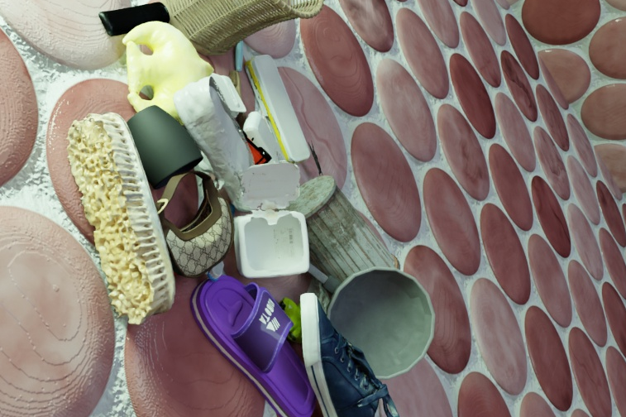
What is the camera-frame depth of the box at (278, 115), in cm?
137.7
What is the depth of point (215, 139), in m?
1.100
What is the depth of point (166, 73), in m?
1.117
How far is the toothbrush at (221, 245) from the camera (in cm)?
113.1
